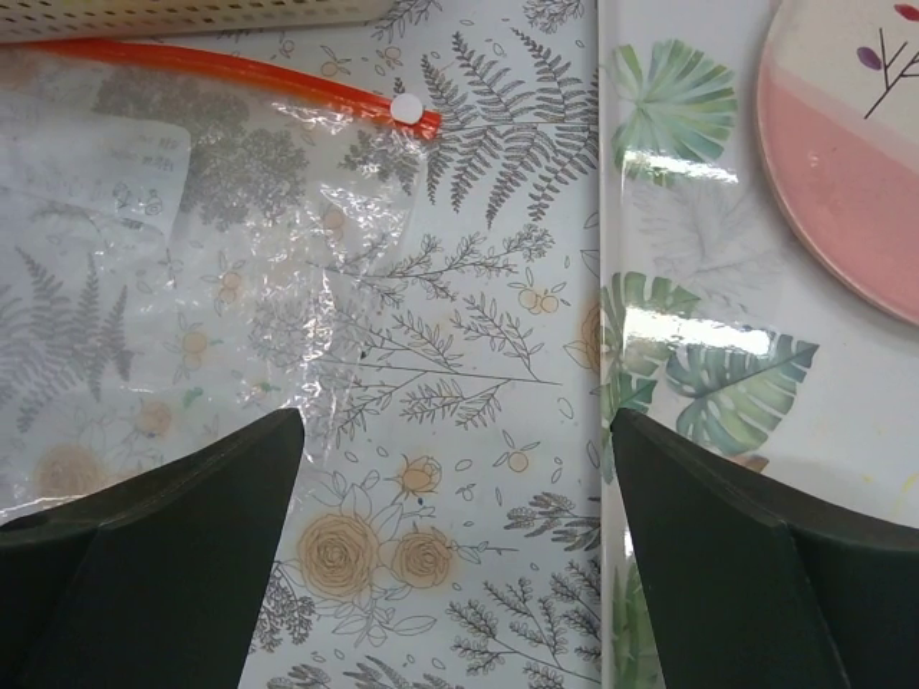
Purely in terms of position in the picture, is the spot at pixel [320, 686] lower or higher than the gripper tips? lower
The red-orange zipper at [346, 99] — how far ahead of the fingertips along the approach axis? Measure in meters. 0.200
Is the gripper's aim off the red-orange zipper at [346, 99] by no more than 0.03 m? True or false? false
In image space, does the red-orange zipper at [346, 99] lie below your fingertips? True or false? false
